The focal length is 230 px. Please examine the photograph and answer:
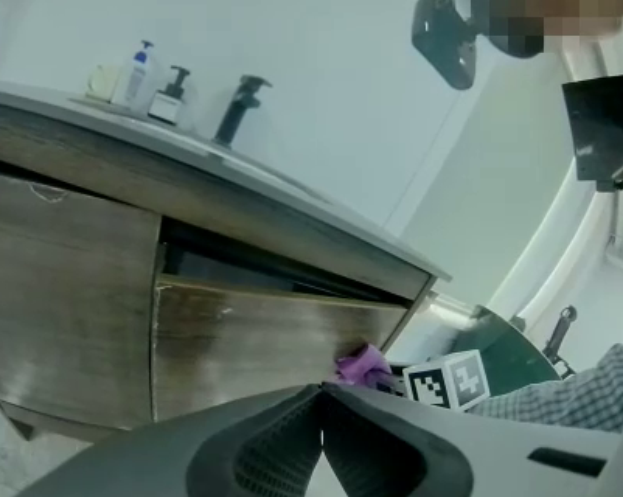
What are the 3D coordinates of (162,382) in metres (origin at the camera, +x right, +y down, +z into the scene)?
(-0.195, 0.171, 0.246)

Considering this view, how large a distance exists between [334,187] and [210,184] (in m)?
0.58

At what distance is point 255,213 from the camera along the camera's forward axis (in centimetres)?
23.4

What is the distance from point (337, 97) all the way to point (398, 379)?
2.349 feet

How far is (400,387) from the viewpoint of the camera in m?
0.29

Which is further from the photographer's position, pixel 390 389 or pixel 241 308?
pixel 390 389

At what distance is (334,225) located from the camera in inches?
10.24

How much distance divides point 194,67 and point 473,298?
85.18 inches

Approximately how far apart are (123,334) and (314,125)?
66.5cm

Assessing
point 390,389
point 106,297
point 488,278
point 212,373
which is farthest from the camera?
point 488,278

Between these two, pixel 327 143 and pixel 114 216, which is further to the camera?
pixel 327 143

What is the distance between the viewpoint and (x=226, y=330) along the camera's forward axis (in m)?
0.25

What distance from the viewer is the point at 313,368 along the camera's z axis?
0.34m

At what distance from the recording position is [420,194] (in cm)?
84.8

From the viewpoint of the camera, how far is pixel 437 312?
1440 millimetres

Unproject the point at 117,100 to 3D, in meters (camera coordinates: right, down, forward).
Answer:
(-0.459, -0.364, 0.421)

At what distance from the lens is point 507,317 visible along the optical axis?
189.0 centimetres

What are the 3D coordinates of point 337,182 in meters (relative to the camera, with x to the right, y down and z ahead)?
(0.084, -0.212, 0.740)

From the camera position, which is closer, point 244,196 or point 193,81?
point 244,196

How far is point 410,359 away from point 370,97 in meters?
1.54

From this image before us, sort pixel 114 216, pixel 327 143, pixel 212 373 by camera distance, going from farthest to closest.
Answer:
pixel 327 143 → pixel 212 373 → pixel 114 216

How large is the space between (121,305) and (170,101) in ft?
1.63

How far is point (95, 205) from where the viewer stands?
0.18 meters
